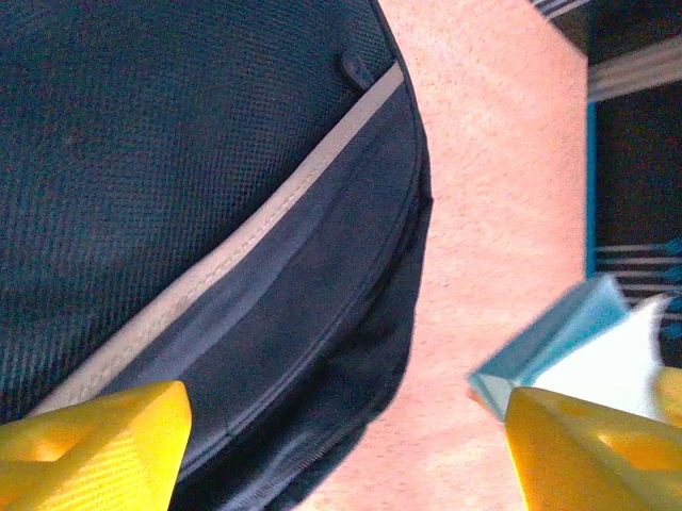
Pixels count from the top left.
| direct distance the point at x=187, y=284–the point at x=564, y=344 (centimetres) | 12.6 |
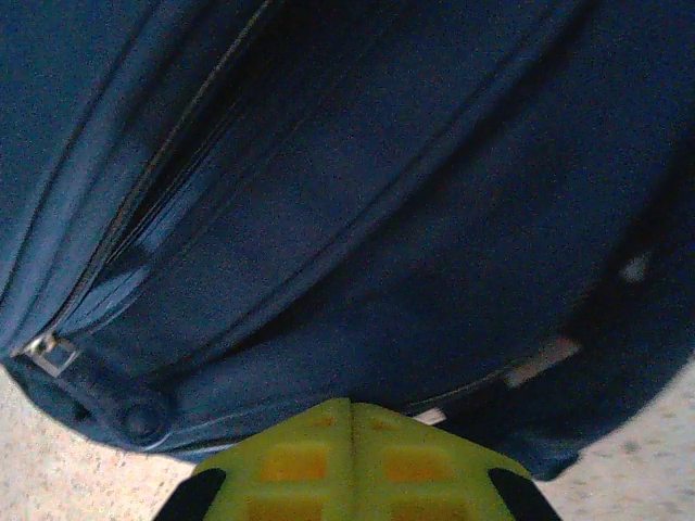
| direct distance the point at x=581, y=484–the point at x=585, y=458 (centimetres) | 0.9 |
